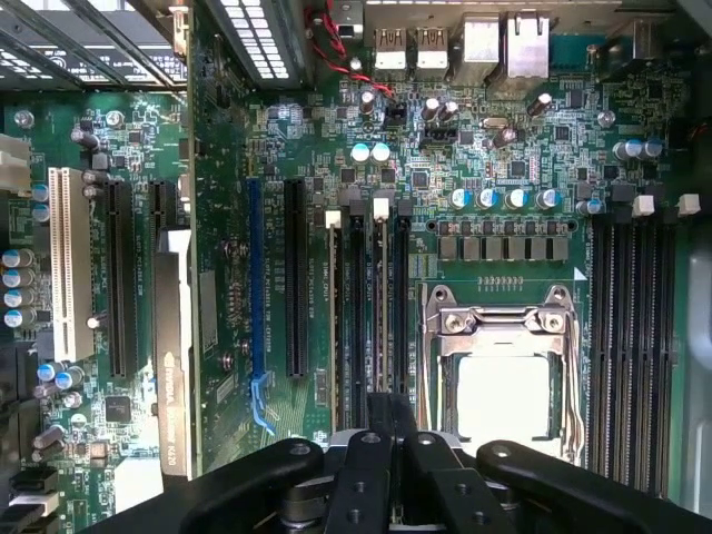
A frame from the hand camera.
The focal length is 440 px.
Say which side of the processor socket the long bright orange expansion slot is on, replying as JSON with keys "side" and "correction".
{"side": "left", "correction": "The brightly coloured long expansion slot is blue, not orange."}
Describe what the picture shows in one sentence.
A black robotic gripper reaches in from the bottom over a green computer motherboard with a processor socket, memory slots, expansion slots and an NVIDIA card.
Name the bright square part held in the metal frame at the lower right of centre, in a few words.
A processor in its socket
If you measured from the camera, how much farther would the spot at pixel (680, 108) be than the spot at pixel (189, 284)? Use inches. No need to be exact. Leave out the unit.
3
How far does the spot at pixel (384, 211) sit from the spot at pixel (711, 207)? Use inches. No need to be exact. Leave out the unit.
6
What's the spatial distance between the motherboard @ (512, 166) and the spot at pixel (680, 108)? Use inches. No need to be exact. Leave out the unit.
3
